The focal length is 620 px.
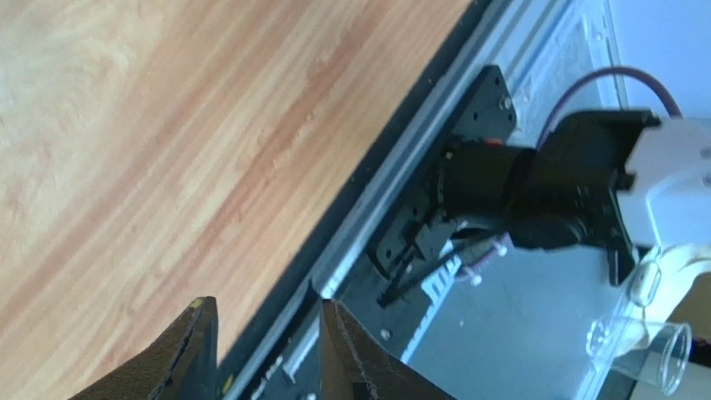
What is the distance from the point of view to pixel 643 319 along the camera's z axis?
3.074ft

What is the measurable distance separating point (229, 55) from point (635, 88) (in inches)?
21.97

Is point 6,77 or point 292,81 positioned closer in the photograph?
point 6,77

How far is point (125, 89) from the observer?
288 mm

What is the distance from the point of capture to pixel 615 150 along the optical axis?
1.296ft

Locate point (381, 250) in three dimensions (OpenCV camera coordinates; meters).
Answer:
(0.017, 0.037, 0.450)

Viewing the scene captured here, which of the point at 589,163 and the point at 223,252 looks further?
the point at 589,163

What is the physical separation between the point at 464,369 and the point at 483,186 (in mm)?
211

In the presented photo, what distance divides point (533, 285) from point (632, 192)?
0.310m

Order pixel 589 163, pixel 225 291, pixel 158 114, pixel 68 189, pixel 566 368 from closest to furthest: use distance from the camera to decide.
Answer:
pixel 68 189, pixel 158 114, pixel 225 291, pixel 589 163, pixel 566 368

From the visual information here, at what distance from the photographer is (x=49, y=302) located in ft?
0.893

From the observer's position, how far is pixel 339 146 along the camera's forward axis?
414mm

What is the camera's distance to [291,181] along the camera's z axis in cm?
38.4

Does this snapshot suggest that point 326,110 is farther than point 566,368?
No

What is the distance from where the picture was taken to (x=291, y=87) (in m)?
0.372

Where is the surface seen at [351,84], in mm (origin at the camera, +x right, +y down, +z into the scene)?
(-5, -75, 413)

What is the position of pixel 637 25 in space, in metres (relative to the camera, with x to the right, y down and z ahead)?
(0.291, -0.182, 0.698)

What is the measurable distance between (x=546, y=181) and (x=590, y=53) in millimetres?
324

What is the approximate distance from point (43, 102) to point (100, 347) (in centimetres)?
12.6

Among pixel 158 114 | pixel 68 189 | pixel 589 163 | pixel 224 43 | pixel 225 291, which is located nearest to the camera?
pixel 68 189

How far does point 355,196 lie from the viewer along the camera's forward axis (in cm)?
43.4

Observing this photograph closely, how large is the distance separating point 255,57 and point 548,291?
47.7cm

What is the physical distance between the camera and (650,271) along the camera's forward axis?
90.1cm
